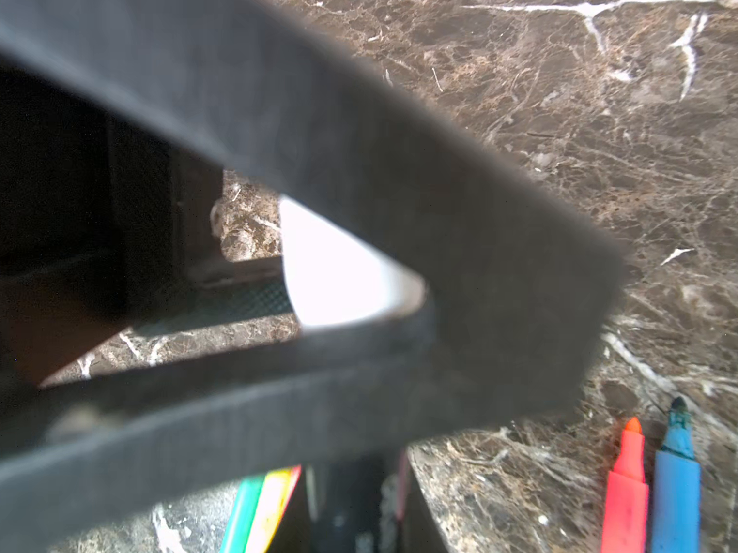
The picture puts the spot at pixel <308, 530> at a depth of 6.2 cm.
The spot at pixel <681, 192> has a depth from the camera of 20.2 cm.
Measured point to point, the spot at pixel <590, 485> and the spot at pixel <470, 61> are 28.5 cm apart.
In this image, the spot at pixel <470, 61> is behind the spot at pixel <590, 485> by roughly 10.3 cm.
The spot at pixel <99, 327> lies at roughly 6.6 cm from the camera.
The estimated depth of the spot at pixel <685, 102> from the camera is 21.8 cm.
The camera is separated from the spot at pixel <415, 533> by 6.2 cm.
